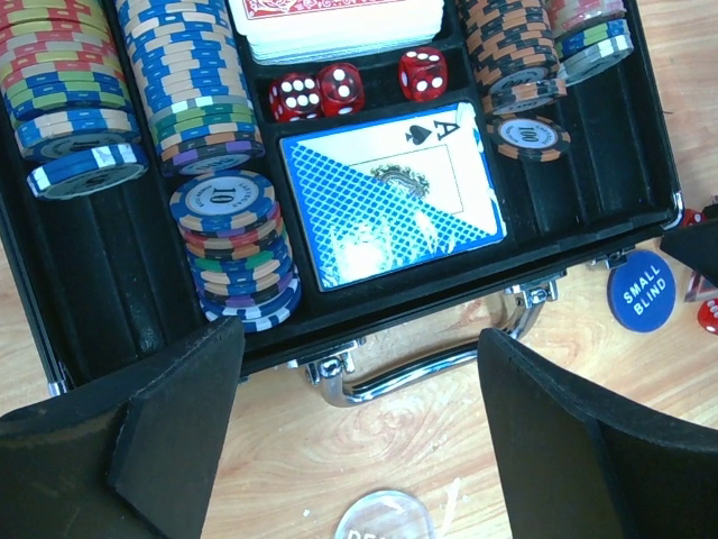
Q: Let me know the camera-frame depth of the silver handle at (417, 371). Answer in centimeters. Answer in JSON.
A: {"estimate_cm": 23.0}
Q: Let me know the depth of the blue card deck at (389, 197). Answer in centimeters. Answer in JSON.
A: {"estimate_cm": 20.8}
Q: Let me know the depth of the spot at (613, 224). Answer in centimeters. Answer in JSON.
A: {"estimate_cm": 23.5}
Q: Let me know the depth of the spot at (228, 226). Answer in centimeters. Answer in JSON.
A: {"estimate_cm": 17.6}
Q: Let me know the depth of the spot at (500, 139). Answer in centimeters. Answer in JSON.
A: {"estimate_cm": 22.8}
